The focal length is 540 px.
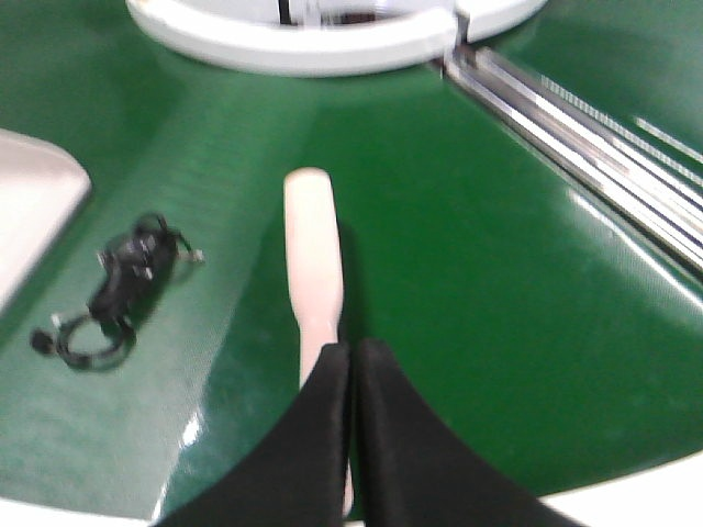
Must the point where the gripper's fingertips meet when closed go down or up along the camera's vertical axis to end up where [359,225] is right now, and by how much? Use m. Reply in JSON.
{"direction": "up", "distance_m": 0.049}

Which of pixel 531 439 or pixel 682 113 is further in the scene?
pixel 682 113

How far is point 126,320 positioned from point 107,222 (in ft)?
0.354

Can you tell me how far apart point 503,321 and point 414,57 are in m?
0.360

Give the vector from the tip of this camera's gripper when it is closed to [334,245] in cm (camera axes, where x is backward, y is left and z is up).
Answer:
(-27.0, 1.2, 3.1)

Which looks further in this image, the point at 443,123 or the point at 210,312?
the point at 443,123

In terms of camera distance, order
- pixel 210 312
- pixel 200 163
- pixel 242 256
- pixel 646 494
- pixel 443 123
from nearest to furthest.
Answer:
pixel 646 494 < pixel 210 312 < pixel 242 256 < pixel 200 163 < pixel 443 123

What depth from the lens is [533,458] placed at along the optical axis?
34.4cm

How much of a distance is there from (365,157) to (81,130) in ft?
0.947

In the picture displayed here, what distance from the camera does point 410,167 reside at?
52.7 centimetres

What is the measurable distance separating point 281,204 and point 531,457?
28.5cm

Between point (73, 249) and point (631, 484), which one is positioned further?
point (73, 249)

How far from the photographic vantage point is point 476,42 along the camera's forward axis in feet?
2.245

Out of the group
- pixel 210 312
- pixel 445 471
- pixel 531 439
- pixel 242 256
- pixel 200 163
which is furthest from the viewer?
pixel 200 163

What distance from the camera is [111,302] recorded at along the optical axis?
40.1cm

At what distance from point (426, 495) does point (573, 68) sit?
2.221ft

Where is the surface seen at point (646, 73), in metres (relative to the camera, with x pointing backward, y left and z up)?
(-0.639, -0.342, 0.202)

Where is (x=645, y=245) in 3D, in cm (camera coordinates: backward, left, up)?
(-46.3, -24.7, 0.2)

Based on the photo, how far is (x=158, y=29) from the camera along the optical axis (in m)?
0.660

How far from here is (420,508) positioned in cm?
6.1

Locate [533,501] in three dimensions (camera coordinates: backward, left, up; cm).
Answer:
(-6.3, -2.1, -2.9)

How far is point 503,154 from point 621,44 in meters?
0.282

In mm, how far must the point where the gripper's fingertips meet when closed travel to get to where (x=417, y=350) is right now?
282

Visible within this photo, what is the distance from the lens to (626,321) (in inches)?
16.30

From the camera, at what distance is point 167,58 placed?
64.6 centimetres

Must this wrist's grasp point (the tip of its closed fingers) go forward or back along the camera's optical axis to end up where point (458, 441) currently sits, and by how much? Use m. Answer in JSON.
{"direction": "back", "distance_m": 0.042}

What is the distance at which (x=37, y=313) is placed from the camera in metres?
0.416
